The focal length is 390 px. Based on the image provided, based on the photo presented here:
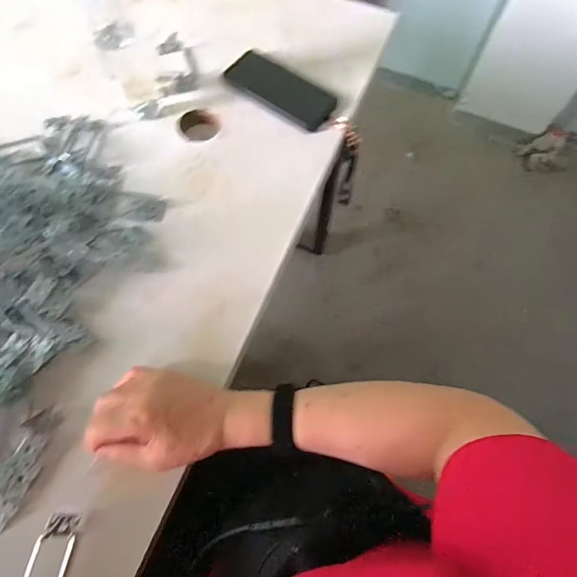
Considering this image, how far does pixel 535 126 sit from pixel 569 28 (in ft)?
0.942

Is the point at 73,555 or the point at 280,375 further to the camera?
the point at 280,375

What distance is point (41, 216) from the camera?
18.80 inches

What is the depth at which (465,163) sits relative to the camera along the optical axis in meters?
1.557

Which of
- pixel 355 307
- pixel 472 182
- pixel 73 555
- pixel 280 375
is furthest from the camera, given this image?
pixel 472 182

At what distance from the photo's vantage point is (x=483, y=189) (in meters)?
1.548

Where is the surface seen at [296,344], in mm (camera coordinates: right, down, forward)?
(26, 171, 1158)

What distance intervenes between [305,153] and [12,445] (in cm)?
47.5

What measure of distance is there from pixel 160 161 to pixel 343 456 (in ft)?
1.421

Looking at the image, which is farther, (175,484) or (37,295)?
(37,295)

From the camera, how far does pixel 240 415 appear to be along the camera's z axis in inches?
14.24

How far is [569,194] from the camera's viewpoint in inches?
55.41

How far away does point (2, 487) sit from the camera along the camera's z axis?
0.368 meters

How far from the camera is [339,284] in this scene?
51.02 inches

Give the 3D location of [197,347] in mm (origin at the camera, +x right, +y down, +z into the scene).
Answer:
(-104, 69, 447)

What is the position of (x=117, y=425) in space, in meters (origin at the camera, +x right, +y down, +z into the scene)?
(-0.152, 0.123, 0.342)

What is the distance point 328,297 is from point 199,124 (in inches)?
32.21

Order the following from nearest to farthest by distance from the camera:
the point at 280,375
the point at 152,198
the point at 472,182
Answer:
the point at 152,198 → the point at 280,375 → the point at 472,182

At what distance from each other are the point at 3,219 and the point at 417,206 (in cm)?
146.6

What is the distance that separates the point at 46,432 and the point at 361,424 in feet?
1.042

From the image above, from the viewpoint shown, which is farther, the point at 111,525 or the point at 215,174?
the point at 215,174

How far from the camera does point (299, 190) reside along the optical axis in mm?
518

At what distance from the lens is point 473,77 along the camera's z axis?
1415mm
